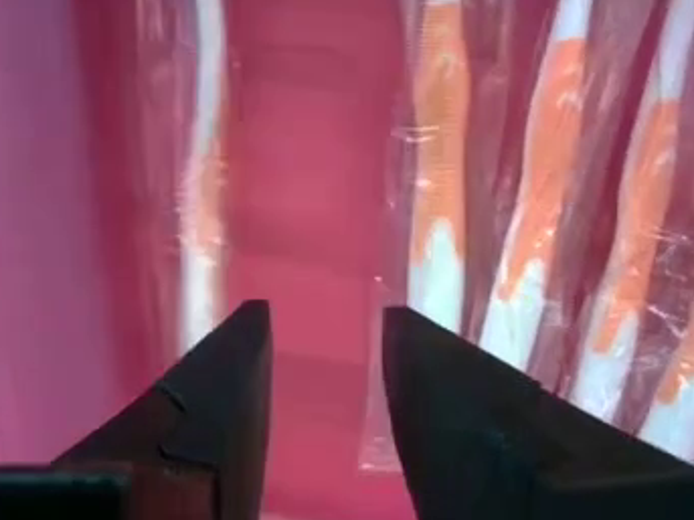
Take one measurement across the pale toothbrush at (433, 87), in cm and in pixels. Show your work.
Real span ≈ 1.2 cm
Endpoints: (413, 87), (469, 89)
Span in pixels = √((469 − 413)² + (89 − 87)²) = 56 px
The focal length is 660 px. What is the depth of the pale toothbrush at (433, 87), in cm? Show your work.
Depth = focal length × real span ÷ span in pixels = 660 × 1.2 ÷ 56 = 14.1 cm
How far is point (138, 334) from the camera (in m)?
0.194
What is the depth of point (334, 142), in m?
0.161
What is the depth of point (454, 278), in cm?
15.6
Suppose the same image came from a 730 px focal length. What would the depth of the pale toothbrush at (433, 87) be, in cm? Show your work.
Depth = focal length × real span ÷ span in pixels = 730 × 1.2 ÷ 56 = 15.6 cm
